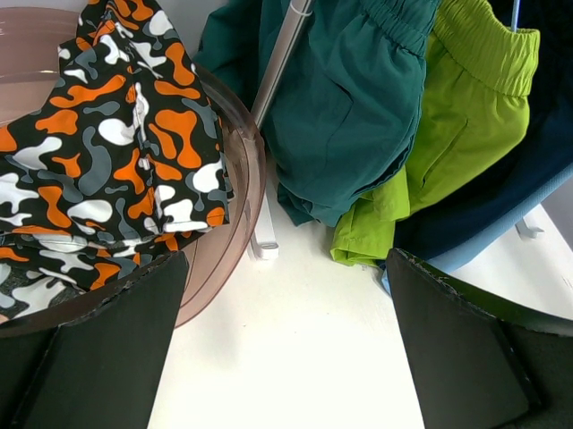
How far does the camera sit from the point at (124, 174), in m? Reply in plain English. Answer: It's about 0.388 metres away.
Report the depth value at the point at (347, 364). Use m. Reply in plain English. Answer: It's roughly 0.468 metres from the lens.
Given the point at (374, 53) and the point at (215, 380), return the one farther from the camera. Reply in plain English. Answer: Looks like the point at (215, 380).
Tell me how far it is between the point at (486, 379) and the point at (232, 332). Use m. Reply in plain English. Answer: Roughly 0.400 metres.
